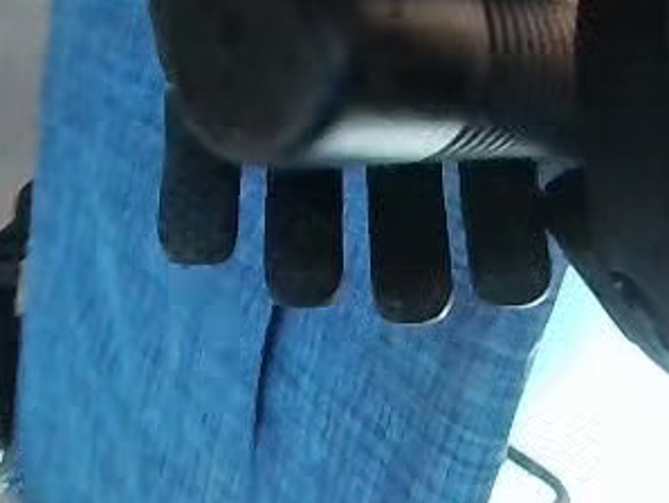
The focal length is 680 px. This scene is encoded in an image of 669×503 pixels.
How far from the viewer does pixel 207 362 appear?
0.32 meters

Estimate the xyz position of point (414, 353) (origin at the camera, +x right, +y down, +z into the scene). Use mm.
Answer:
(28, 35, 239)

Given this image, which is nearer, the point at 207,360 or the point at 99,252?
the point at 207,360

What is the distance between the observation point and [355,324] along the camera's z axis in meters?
0.26

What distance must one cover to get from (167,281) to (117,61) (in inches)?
4.83

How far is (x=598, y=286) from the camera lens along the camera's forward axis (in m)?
0.09

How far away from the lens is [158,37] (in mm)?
75

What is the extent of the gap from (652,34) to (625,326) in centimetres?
4.0

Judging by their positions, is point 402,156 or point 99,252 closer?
point 402,156

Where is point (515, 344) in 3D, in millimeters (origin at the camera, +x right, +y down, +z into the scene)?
(57, 29, 214)

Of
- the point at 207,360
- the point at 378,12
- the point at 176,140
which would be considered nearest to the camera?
the point at 378,12

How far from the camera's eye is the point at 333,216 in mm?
137

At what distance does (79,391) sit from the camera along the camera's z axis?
0.41m

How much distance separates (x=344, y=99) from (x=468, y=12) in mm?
18

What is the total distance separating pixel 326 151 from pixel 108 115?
323mm

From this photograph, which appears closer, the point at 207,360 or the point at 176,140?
the point at 176,140

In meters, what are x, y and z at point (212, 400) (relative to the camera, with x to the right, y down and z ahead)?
(-0.055, 0.067, 0.317)

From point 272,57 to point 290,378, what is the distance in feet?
0.75

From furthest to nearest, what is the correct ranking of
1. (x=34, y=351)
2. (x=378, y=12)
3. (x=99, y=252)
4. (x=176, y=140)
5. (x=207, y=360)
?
(x=34, y=351) → (x=99, y=252) → (x=207, y=360) → (x=176, y=140) → (x=378, y=12)

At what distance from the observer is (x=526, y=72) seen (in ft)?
0.24

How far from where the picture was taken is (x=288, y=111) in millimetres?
66

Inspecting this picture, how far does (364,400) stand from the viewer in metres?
0.26

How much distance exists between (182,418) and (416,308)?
0.23m
